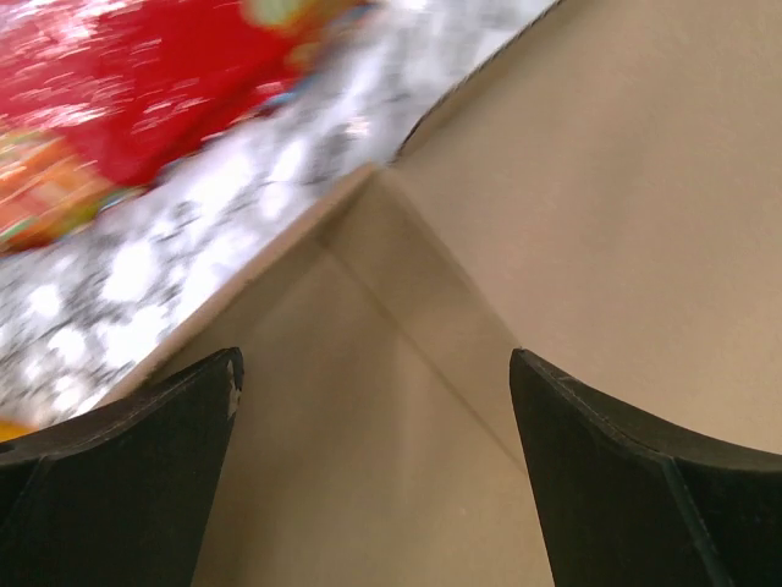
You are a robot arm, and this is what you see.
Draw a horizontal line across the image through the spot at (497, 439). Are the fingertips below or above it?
Above.
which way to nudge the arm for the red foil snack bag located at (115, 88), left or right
Left.
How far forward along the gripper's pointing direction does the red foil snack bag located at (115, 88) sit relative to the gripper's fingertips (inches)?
2.9 in.
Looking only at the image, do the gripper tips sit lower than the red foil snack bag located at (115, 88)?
Yes.
